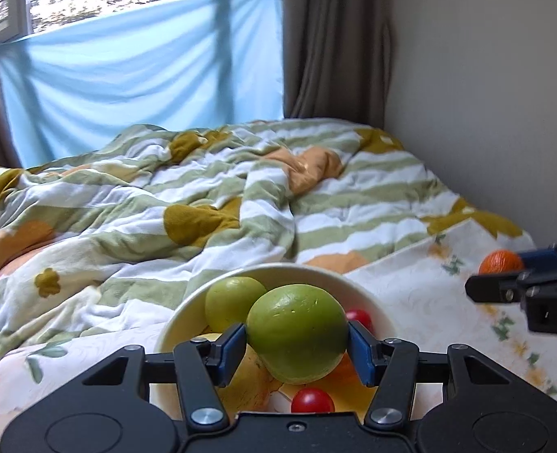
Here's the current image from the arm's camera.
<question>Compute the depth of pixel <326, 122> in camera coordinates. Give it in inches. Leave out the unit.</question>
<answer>45.1</answer>
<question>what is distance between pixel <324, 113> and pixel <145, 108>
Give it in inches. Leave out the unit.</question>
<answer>31.7</answer>
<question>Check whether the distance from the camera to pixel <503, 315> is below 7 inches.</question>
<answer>no</answer>
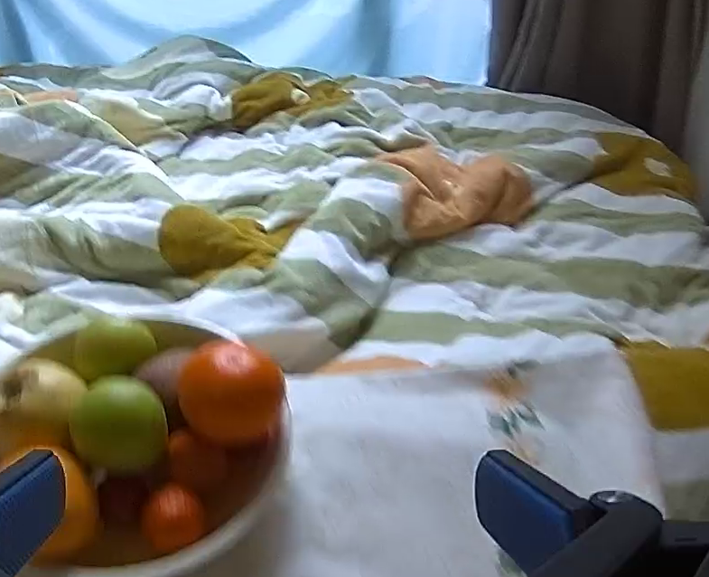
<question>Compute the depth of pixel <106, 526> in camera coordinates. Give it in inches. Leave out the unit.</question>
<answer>12.9</answer>
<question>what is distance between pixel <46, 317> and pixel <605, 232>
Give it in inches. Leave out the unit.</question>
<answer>29.2</answer>
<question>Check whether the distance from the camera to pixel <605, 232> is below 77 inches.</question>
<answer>yes</answer>
